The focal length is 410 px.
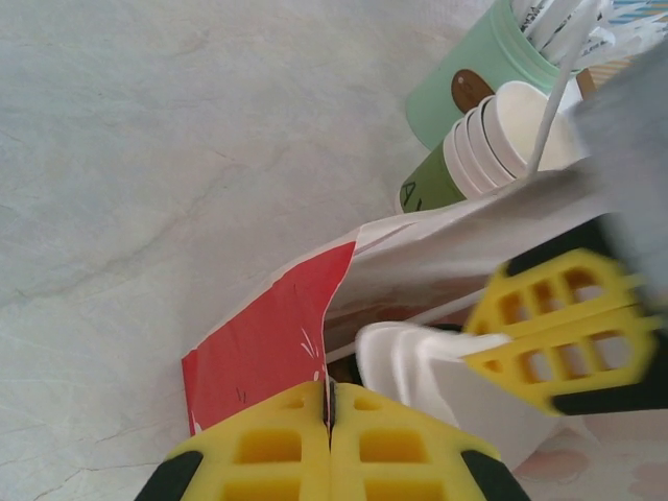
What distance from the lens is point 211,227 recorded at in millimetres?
343

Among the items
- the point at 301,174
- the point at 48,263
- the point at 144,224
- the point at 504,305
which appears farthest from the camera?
the point at 301,174

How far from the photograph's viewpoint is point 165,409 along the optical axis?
0.940 ft

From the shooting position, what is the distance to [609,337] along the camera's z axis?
109mm

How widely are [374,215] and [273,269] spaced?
126 millimetres

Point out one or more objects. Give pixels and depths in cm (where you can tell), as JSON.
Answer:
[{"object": "red side panel", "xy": [266, 346]}, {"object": "napkin", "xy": [412, 360], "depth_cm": 13.9}]

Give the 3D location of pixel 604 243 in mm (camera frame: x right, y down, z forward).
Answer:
(75, -2, 110)

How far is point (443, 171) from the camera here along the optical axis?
1.164 feet

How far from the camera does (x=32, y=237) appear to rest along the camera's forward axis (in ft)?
0.94

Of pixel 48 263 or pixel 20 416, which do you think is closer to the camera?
pixel 20 416

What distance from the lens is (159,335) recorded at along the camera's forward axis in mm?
300

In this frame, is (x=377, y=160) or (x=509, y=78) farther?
(x=377, y=160)

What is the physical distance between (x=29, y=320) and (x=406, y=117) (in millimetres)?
420

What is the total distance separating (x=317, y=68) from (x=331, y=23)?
0.08 metres

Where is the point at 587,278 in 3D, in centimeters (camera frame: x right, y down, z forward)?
(7.3, 0.7, 11.4)

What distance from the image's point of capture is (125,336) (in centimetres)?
29.1

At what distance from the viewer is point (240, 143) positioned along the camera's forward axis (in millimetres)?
381

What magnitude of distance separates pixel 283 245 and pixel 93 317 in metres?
0.16
